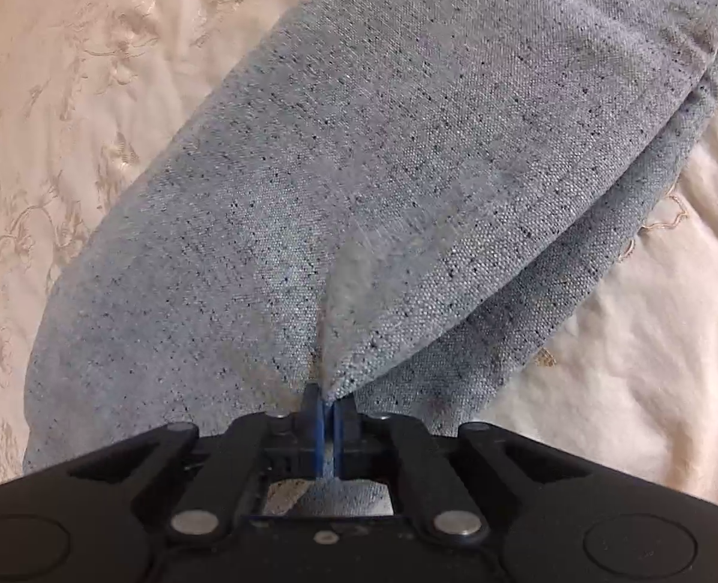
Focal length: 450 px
camera to the spot at pixel (178, 36) distance pls
A: 18.0 in B: 37.4 in C: 8.7 in D: 4.2 in
C
Work out how far the spot at pixel (525, 236) is from the camera's viewpoint.
A: 4.5 in B: 10.7 in C: 7.0 in D: 16.4 in
A
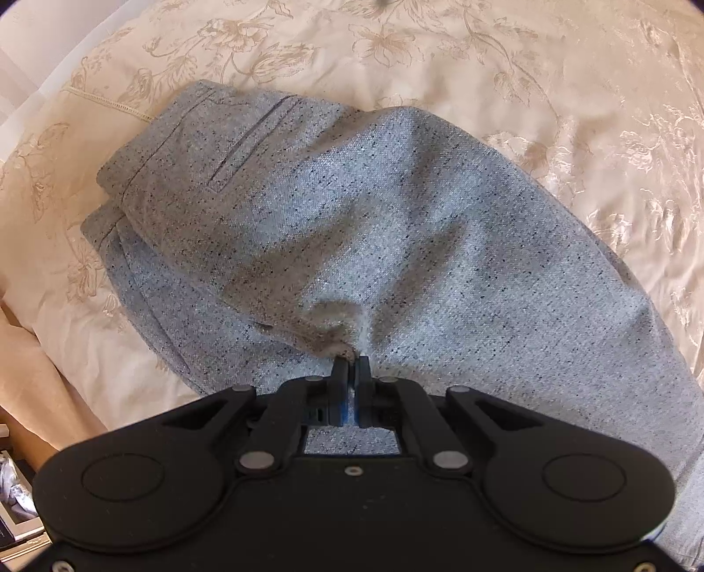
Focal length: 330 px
camera to the spot at pixel (559, 279) distance pls
A: 1.6 in B: 6.7 in C: 3.3 in D: 0.8 in
B
Work out how far the spot at pixel (520, 361) is from the camera's viewpoint.
A: 3.4 in B: 6.7 in C: 12.9 in
B
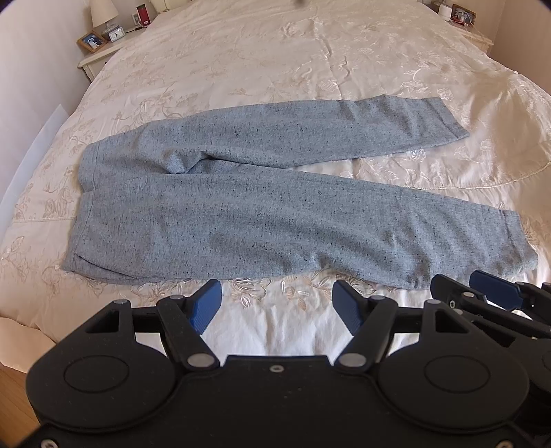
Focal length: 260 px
camera to the spot at pixel (324, 28) distance pls
A: 14.7 in B: 29.9 in
B
Work out how far the spot at pixel (464, 173) is from the camera's viewpoint.
A: 10.3 in B: 16.5 in
B
